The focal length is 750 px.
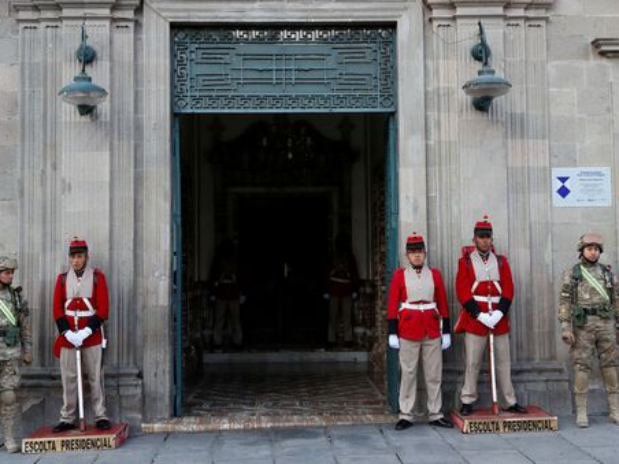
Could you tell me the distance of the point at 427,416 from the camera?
8.11 m

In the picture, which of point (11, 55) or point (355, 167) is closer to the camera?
point (11, 55)

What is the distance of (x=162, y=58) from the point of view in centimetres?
824

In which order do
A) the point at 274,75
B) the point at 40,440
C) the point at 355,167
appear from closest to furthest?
the point at 40,440
the point at 274,75
the point at 355,167

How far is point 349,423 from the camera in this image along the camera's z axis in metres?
8.09

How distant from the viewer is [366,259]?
13.1 meters

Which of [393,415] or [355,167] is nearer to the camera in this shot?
[393,415]

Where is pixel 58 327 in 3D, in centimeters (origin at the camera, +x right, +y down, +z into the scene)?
(-251, 96, 745)

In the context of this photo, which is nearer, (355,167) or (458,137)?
(458,137)

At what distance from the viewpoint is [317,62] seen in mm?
8482

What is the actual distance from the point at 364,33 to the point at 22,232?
439cm

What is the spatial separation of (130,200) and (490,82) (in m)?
3.96

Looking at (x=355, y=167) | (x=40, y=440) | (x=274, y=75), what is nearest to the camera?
(x=40, y=440)

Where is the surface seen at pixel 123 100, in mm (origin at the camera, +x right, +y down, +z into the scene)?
(-2019, -1430, 8127)

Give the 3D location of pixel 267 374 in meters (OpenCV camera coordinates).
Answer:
(-0.65, 2.20, 11.62)

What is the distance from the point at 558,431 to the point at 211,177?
307 inches

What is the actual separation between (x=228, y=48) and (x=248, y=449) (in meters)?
4.34

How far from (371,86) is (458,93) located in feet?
3.14

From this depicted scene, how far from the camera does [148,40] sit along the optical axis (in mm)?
8228

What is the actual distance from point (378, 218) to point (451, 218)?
10.1ft

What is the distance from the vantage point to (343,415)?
8.40 meters

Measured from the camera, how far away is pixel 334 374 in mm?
11577

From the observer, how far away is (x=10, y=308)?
7274 mm
